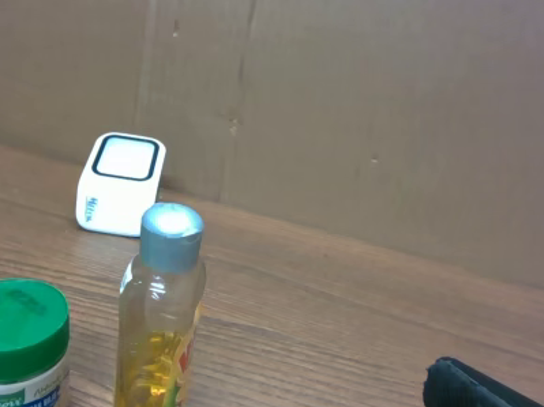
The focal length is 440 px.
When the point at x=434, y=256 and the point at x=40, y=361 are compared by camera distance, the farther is the point at x=434, y=256.
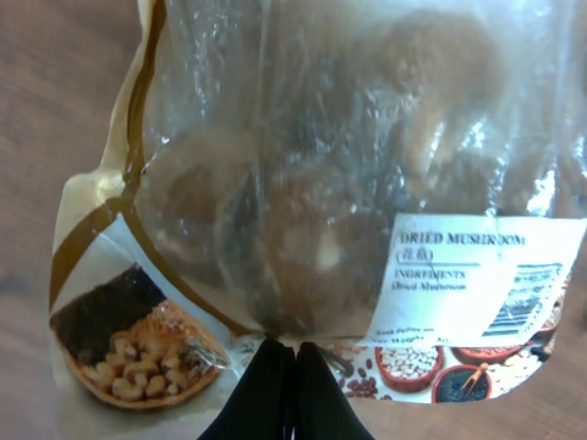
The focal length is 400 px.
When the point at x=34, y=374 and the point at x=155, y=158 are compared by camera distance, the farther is the point at x=34, y=374.
